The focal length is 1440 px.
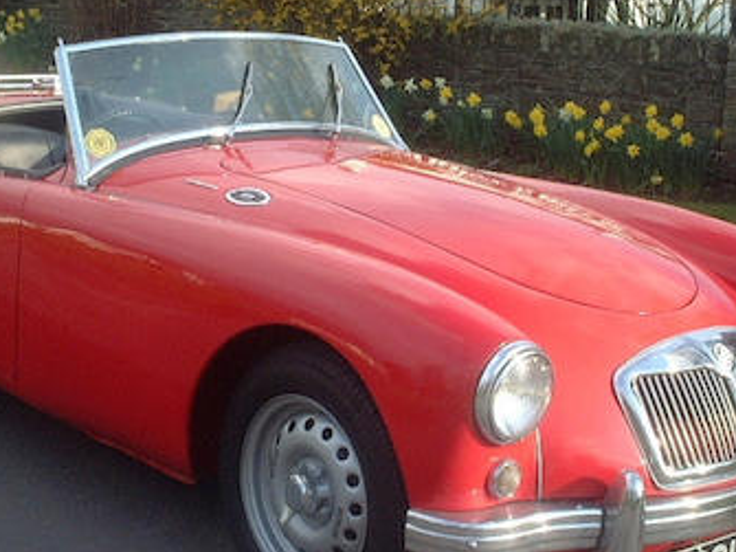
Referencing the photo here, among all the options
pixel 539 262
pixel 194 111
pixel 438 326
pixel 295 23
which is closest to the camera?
pixel 438 326

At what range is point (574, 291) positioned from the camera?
12.6ft

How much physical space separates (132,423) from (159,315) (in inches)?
14.3

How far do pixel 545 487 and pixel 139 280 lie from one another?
4.31 feet

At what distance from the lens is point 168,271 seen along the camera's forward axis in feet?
12.9

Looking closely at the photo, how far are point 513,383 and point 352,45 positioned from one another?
8.73 meters

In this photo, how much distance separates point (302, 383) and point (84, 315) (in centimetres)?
92

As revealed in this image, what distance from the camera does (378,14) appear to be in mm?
11651

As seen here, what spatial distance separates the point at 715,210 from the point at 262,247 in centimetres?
633

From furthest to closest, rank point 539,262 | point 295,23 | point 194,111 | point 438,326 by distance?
point 295,23 → point 194,111 → point 539,262 → point 438,326

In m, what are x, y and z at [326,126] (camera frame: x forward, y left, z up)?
(5.17, 0.15, 0.54)

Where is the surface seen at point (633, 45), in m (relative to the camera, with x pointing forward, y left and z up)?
(10.52, -1.93, 1.68)

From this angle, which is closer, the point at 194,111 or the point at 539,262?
the point at 539,262

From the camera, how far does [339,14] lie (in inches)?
455

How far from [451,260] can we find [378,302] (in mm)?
525

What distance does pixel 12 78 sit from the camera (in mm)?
6472

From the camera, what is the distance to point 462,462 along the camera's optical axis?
10.8ft

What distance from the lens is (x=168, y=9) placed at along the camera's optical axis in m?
14.9

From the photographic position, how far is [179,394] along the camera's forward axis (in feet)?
12.8

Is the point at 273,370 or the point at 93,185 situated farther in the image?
the point at 93,185

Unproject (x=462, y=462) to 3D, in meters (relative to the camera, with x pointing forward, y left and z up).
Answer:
(3.28, -0.21, -0.42)

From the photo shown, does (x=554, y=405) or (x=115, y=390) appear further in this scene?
(x=115, y=390)

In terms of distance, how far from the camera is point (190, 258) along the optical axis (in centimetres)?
389
